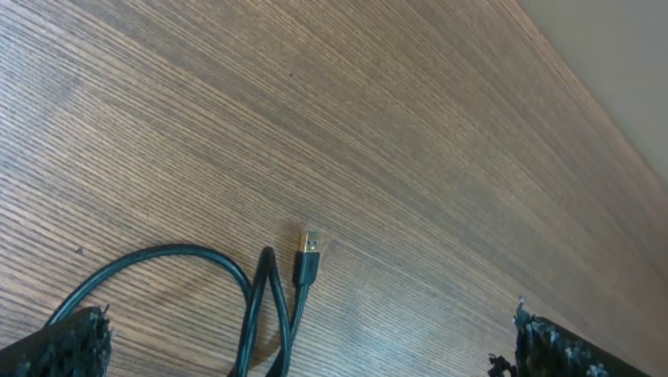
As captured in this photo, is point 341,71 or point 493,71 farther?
point 493,71

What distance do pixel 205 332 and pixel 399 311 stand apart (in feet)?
0.445

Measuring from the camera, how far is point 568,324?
1.361ft

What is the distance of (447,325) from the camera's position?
326 millimetres

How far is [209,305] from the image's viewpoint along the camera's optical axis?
22.9 cm

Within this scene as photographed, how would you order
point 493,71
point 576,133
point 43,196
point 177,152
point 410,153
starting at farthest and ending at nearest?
point 576,133, point 493,71, point 410,153, point 177,152, point 43,196

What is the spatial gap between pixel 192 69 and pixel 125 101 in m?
0.039

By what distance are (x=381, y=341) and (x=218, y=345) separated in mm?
113

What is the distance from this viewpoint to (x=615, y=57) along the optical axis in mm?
420

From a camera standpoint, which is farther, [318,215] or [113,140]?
[318,215]

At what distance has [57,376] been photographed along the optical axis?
7.6 centimetres

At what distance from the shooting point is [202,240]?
9.00 inches

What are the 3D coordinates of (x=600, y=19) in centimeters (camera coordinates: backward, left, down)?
(-38.9, -23.9, -15.1)

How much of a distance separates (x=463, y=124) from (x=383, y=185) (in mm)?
98

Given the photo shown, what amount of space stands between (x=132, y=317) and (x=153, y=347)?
19 millimetres

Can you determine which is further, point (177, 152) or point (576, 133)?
point (576, 133)

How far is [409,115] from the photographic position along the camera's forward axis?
1.035 feet

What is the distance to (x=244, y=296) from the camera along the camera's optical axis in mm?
239

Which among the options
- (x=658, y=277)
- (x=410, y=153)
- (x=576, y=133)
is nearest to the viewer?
(x=410, y=153)

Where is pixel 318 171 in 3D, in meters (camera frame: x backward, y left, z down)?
(-0.270, 0.010, -0.011)

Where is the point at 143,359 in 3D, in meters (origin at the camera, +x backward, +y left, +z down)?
(-0.209, 0.094, 0.084)

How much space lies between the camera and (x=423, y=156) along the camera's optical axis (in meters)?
0.322

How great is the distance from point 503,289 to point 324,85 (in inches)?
8.97
